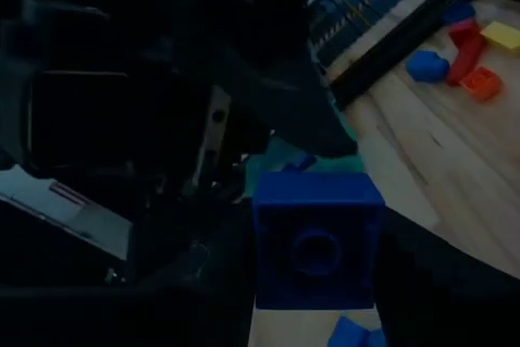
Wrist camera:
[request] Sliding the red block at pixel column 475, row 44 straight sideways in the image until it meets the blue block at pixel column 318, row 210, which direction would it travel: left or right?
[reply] Left.
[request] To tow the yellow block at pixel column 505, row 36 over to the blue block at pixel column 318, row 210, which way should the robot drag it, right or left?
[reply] Left.
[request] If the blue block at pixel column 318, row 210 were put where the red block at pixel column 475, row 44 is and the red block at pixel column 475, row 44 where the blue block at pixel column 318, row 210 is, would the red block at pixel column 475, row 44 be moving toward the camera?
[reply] Yes.
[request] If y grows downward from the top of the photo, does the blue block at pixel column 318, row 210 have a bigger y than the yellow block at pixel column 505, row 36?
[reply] Yes.
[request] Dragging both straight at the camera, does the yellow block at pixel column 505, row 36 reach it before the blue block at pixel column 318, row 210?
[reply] No.
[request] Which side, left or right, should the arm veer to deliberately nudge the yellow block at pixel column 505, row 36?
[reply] Right.
